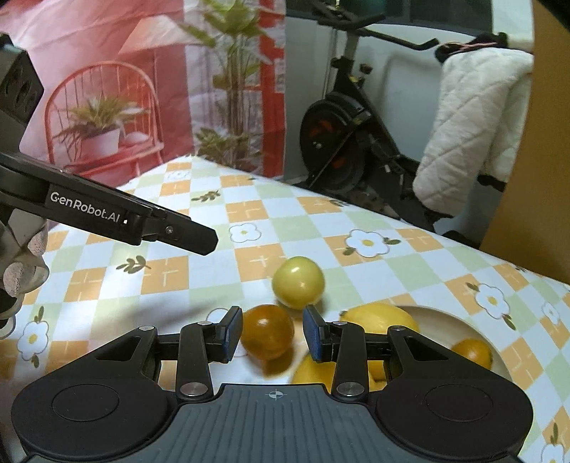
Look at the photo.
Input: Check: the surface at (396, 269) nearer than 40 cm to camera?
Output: Yes.
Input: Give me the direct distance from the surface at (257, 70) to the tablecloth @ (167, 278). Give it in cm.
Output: roughly 87.7 cm
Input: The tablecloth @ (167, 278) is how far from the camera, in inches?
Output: 10.6 in or so.
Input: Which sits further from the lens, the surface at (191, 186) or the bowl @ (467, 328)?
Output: The surface at (191, 186) is more distant.
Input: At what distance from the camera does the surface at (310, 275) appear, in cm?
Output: About 21.9 cm from the camera.
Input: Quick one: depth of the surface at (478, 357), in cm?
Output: About 14.0 cm.
